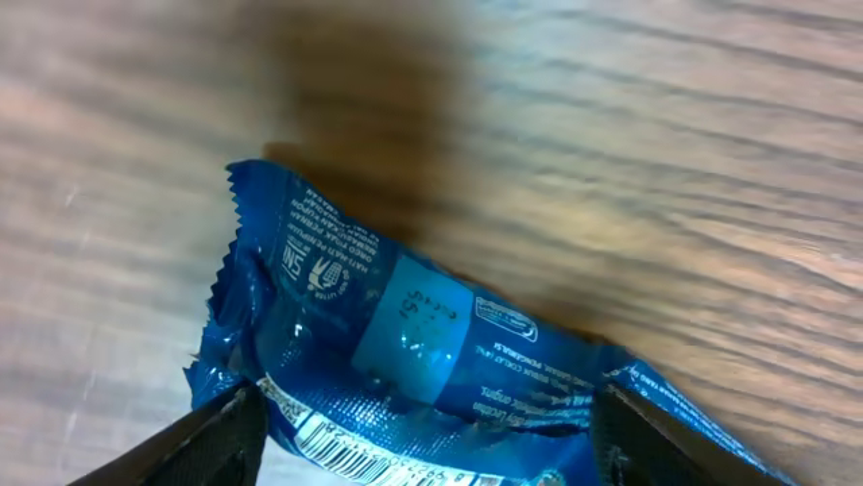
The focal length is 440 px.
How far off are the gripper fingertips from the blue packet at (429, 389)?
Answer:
roughly 0.3 centimeters
